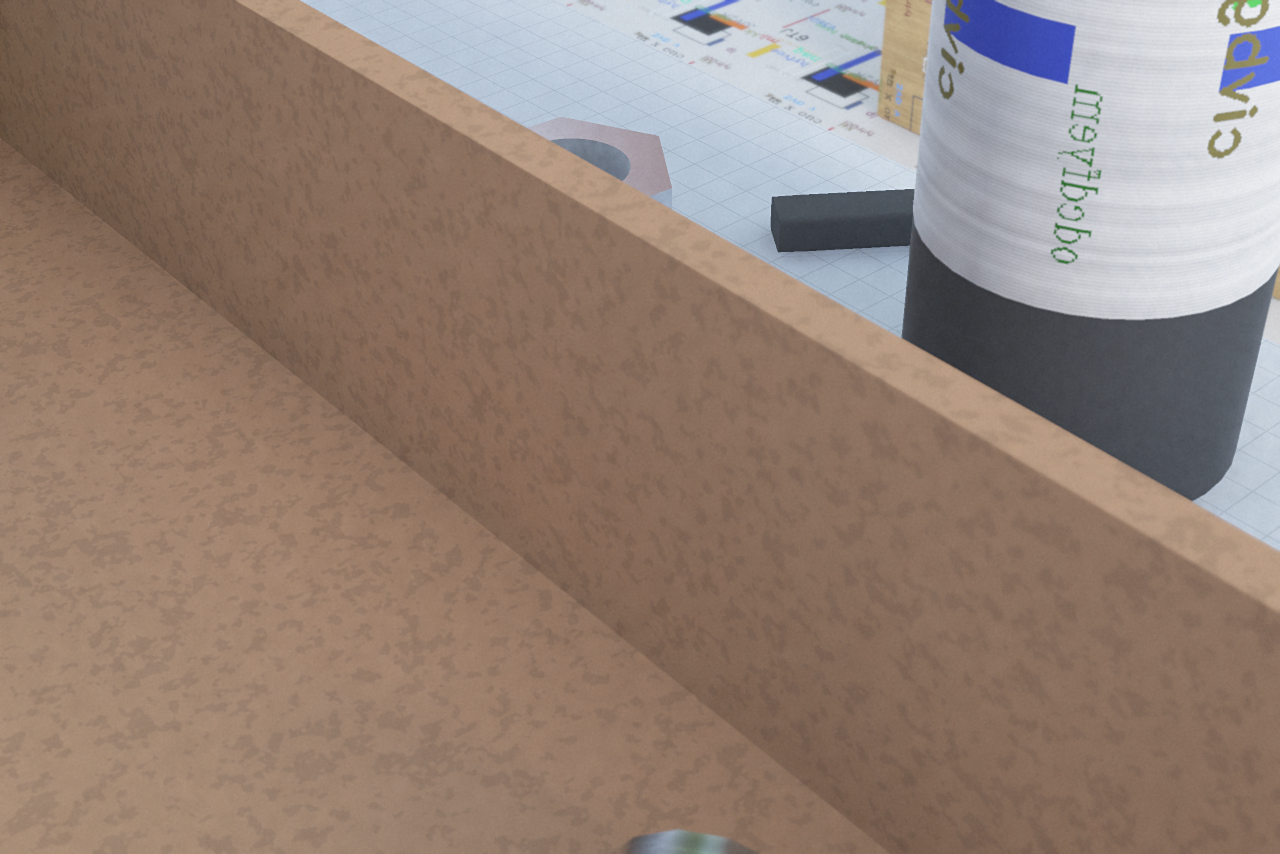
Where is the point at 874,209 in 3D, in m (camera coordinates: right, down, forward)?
(0.048, -0.044, 0.369)

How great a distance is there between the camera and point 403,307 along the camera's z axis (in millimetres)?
287

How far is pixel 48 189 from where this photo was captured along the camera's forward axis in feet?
1.277

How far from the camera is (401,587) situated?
11.18 inches

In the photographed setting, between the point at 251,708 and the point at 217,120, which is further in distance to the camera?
the point at 217,120

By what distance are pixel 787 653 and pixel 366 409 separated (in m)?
0.105

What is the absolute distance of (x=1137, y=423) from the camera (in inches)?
11.37

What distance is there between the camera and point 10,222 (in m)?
0.378

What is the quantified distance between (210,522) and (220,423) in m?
0.028

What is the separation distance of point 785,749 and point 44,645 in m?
0.113

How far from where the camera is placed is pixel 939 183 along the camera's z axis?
286mm

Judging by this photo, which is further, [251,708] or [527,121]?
[527,121]

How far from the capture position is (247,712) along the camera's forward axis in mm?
262

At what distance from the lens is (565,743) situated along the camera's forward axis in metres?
0.257

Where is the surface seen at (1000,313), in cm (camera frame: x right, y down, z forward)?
(5.7, -1.8, 28.4)

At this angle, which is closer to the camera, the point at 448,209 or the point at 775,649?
the point at 775,649

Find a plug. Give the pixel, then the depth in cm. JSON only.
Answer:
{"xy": [842, 220], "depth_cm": 36.7}
